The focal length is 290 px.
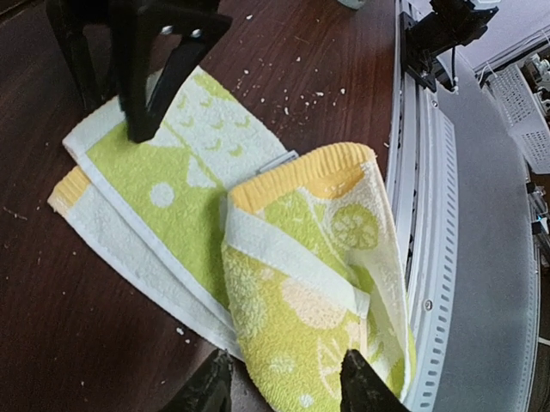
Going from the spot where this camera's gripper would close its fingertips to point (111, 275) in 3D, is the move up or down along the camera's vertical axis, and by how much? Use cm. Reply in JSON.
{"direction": "up", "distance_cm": 2.0}

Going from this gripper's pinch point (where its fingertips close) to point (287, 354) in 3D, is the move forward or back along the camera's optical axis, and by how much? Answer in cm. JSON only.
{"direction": "forward", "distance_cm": 4.4}

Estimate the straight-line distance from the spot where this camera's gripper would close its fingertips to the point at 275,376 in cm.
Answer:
5.1

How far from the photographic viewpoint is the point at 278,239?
0.495 ft

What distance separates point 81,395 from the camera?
108mm

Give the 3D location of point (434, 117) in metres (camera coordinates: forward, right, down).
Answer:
(0.342, 0.207, -0.133)

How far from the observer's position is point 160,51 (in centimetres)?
17.9

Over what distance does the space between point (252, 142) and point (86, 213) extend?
113 millimetres

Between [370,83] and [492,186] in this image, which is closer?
[370,83]

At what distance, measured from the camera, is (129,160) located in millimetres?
148

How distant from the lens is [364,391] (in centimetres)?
6.5

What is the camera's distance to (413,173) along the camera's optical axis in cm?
28.2

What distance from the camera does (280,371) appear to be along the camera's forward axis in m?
0.134

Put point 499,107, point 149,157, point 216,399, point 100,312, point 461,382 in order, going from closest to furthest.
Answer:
point 216,399, point 100,312, point 149,157, point 461,382, point 499,107

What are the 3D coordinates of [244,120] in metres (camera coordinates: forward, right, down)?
(0.186, -0.026, -0.063)

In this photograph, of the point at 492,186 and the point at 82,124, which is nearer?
the point at 82,124

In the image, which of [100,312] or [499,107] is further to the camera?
[499,107]

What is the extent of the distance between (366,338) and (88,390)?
171 mm

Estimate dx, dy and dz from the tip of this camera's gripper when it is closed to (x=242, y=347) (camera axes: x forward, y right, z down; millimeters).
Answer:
(47, -22, 17)

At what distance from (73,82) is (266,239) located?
0.165 m

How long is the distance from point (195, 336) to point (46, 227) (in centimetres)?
10.5

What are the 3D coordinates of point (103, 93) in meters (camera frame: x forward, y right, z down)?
(0.140, -0.107, -0.072)

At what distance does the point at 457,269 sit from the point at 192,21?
0.330 meters

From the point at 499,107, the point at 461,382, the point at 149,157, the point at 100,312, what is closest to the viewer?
the point at 100,312

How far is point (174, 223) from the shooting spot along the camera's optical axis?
154 mm

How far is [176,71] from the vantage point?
131 mm

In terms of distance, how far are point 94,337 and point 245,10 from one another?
291 mm
